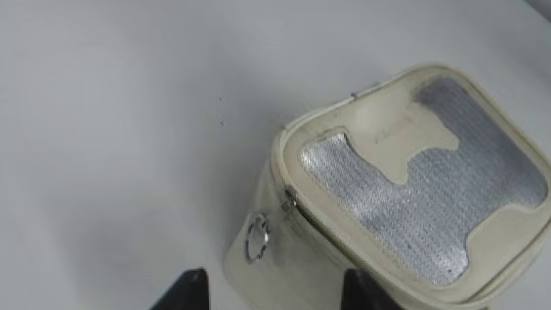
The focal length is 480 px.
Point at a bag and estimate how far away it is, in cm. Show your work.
Position in the image: (408, 183)
Edge pixels: (267, 164), (513, 280)
Span in pixels = √((513 - 267)² + (280 - 164)²) = 272 px
Actual span ≈ 15.4 cm
Distance = focal length · actual span / span in pixels = 480 · 15.4 / 272 = 27.2 cm
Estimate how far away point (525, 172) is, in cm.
31.9
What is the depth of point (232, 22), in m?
0.536
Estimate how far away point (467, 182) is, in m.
0.302
